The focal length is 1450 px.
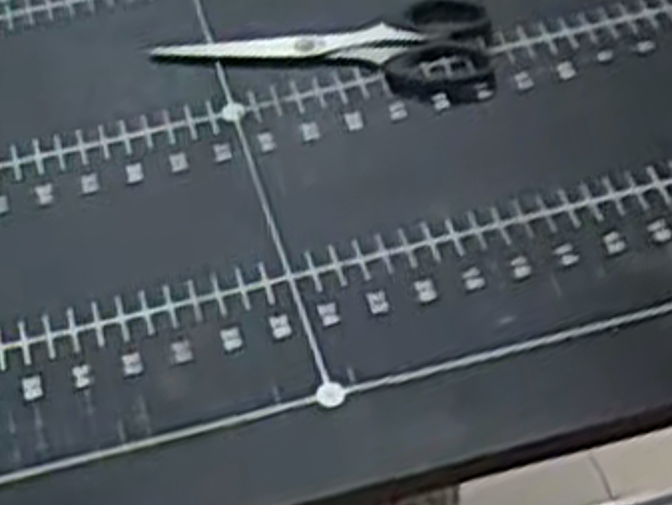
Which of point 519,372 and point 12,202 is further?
point 12,202

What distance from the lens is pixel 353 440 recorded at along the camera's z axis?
543 mm

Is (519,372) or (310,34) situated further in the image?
(310,34)

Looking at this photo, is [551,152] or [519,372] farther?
[551,152]

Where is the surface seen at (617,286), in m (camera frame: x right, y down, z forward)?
(0.111, 0.013, 0.579)

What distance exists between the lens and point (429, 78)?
0.662 meters

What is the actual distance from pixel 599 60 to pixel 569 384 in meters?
0.180

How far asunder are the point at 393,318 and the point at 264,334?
52 mm

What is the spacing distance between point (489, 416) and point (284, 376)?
0.261ft

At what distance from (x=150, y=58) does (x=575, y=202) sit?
8.30 inches

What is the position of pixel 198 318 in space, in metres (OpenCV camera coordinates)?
(-0.056, 0.026, 0.583)

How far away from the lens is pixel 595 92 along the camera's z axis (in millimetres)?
654

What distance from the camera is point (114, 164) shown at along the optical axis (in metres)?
0.641

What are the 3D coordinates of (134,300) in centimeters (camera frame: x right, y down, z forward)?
(-8.2, 1.9, 58.6)

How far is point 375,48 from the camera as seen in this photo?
2.206 ft

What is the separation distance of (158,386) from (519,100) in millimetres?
212

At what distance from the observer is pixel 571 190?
2.028ft

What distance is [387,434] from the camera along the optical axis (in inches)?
21.42

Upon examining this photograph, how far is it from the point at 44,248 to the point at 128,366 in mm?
73

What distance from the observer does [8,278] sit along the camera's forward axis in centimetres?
59.5

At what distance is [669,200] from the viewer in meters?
0.615
